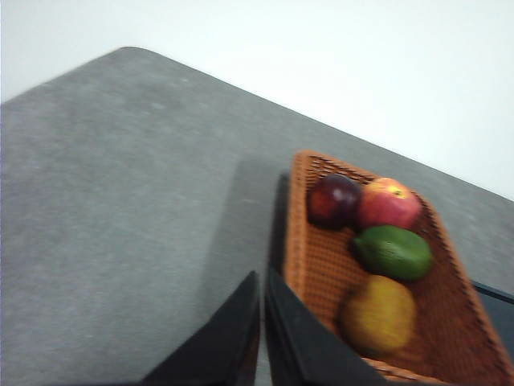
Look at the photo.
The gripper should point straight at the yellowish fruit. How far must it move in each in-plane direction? 93 mm right, 123 mm down.
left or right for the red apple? Right.
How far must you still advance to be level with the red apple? 274 mm.
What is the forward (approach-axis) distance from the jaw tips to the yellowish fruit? 137 mm.
